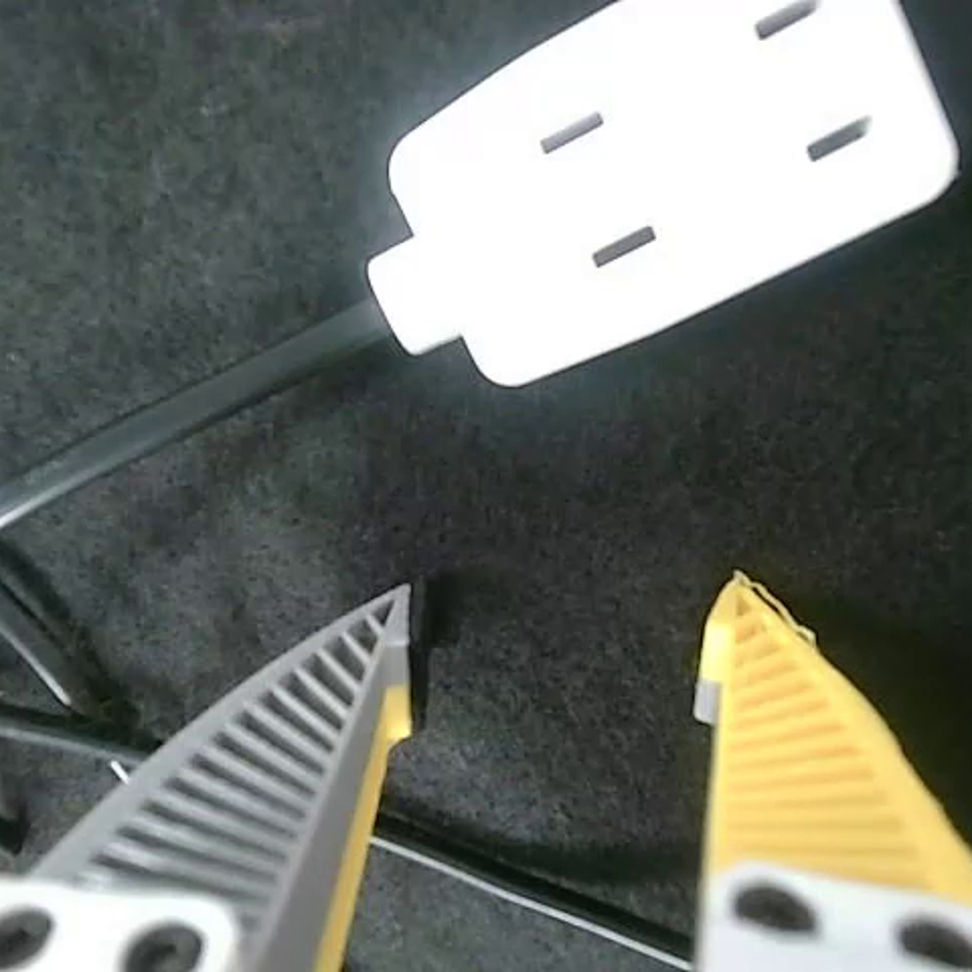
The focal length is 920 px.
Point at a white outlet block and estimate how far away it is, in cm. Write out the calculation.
Position in the image: (667, 183)
Endpoints: (375, 291), (911, 37)
Size in the image = √((911 − 375)² + (291 − 37)²) = 593 px
Physical size ≈ 5.7 cm
Depth = focal length × physical size ÷ size in the image = 920 × 5.7 ÷ 593 = 8.8 cm
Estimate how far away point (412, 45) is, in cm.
11.0
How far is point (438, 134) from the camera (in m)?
0.093
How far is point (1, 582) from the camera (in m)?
0.138
